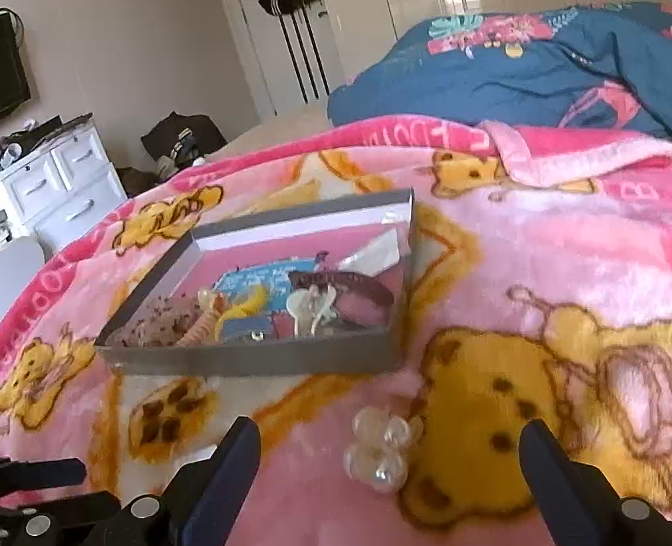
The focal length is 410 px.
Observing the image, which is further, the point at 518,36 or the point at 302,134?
the point at 302,134

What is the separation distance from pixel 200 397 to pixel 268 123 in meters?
1.388

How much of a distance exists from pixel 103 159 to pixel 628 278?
1.885 m

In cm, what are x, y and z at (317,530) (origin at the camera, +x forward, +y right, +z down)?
(18.4, -1.3, 13.3)

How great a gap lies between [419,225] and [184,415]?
0.295m

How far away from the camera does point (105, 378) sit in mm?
372

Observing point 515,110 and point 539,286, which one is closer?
point 539,286

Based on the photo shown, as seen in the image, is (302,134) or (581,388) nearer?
(581,388)

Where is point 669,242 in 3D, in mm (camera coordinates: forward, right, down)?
(260, 276, -35)

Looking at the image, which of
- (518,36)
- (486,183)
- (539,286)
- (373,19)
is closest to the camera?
(539,286)

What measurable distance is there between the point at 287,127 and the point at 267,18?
7.944 ft

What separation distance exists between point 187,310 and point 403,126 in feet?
1.353

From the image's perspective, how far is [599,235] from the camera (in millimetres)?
305

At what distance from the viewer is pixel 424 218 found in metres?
0.440

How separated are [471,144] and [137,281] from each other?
0.508 metres

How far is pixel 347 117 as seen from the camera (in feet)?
2.596

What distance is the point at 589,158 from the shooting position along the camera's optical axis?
0.420m

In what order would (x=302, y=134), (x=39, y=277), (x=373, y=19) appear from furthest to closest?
(x=373, y=19)
(x=302, y=134)
(x=39, y=277)

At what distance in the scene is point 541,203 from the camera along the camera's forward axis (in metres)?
0.384

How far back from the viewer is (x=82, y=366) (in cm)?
40.6

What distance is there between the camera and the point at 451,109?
1.854 ft

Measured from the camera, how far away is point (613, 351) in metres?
0.216

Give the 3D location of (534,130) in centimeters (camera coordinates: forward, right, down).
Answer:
(49.2, 26.3, -20.4)
